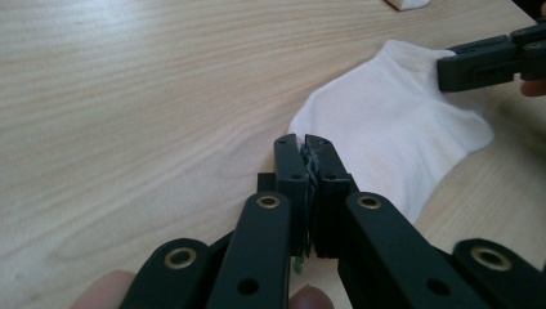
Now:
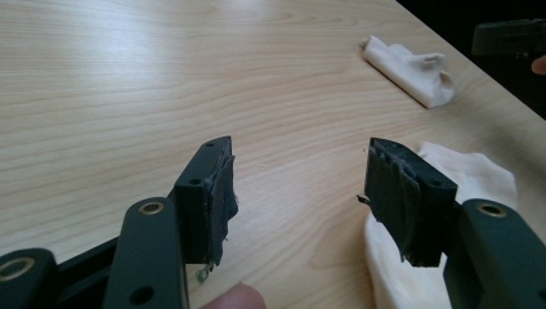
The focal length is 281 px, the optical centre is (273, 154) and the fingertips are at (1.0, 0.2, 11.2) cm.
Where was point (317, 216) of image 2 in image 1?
[236, 123]
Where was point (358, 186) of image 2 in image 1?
[293, 92]
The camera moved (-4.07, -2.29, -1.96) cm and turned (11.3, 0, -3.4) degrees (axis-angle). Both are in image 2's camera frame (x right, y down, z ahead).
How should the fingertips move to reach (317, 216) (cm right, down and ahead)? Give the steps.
Same point in image 1: (236, 123)
Lens distortion: small
Without the rotation = (236, 123) rotated by (-11.3, 0, 3.4) degrees = (236, 176)
Parallax in x = 236 − 317 = -81 px
Pixels from centre = 236 − 273 = -37 px
Depth = (focal length × move right − pixels from centre × move ahead) / parallax = (281 × (-4.07) − (-37) × (-1.96)) / (-81) = (-1143.67 − 72.52) / (-81) = -1216.19 / (-81) = 15.0 cm
Right of the camera = (x − centre x) × depth / focal length = (317 − 273) × 15.0 / 281 = 2.3 cm
Down from the camera = (y − centre y) × depth / focal length = (216 − 154) × 15.0 / 281 = 3.3 cm
Offset = (right, down, depth) − fingertips = (2.3, 3.3, 15.0) − (1.0, 0.2, 11.2) = (1.3, 3.1, 3.8) cm
Between the fingers? no
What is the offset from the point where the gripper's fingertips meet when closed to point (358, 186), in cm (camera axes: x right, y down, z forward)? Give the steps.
Same point in image 1: (293, 92)
Lens distortion: small
Without the rotation = (293, 92) rotated by (-11.3, 0, 3.4) degrees = (294, 150)
Parallax in x = 294 − 358 = -64 px
Pixels from centre = 294 − 273 = 21 px
Depth = (focal length × move right − pixels from centre × move ahead) / parallax = (281 × (-4.07) − 21 × (-1.96)) / (-64) = (-1143.67 − (-41.16)) / (-64) = -1102.51 / (-64) = 17.2 cm
Right of the camera = (x − centre x) × depth / focal length = (358 − 273) × 17.2 / 281 = 5.2 cm
Down from the camera = (y − centre y) × depth / focal length = (186 − 154) × 17.2 / 281 = 2.0 cm
Offset = (right, down, depth) − fingertips = (5.2, 2.0, 17.2) − (1.0, 0.2, 11.2) = (4.2, 1.8, 6.0) cm
Between the fingers? no
